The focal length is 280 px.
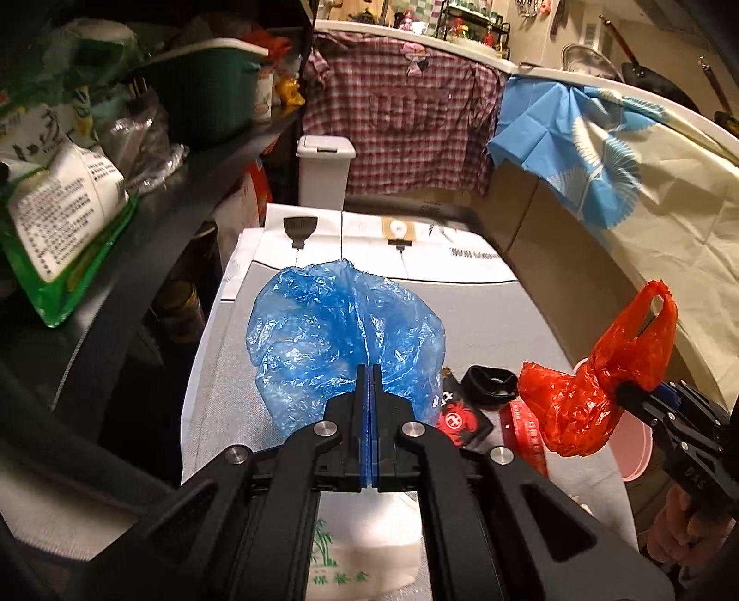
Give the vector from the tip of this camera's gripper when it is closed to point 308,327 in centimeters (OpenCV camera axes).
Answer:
(-3.0, -2.2, 0.8)

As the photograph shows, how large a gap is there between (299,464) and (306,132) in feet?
3.730

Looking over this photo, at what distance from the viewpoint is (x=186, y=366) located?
0.386 meters

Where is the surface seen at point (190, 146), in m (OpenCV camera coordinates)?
(-0.255, -0.220, 0.301)

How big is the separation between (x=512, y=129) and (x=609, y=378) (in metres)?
0.903

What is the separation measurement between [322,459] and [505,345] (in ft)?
1.098

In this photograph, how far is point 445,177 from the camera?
111.7cm

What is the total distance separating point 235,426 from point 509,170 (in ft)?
3.818

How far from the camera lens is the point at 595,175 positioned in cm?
48.2

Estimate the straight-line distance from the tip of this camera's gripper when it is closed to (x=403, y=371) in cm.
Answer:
1.6

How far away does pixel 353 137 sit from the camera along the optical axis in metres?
0.971

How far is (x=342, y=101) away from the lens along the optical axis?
868 millimetres

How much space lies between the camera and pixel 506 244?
99.5cm

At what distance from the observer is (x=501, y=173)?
0.991m

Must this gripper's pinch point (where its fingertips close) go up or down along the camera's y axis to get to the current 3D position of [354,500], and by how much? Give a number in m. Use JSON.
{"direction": "down", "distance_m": 0.104}

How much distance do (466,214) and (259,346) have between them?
1359mm

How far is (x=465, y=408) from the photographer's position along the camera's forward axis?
0.868 ft

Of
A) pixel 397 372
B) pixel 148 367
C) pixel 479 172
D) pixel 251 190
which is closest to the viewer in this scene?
pixel 397 372

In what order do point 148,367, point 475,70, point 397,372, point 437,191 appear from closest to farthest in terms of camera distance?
1. point 397,372
2. point 148,367
3. point 475,70
4. point 437,191

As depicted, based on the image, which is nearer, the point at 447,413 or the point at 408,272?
the point at 447,413

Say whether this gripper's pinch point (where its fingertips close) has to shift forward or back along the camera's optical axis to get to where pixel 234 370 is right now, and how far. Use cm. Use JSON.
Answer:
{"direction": "forward", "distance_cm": 11.0}

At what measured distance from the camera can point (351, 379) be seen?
5.02 inches

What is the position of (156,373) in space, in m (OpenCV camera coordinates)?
(-0.311, 0.106, 0.318)

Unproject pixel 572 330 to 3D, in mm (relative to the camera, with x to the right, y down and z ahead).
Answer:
(574, 84, 654)

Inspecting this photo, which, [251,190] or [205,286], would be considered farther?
[251,190]

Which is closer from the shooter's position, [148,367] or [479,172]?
[148,367]

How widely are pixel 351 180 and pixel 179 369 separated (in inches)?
37.56
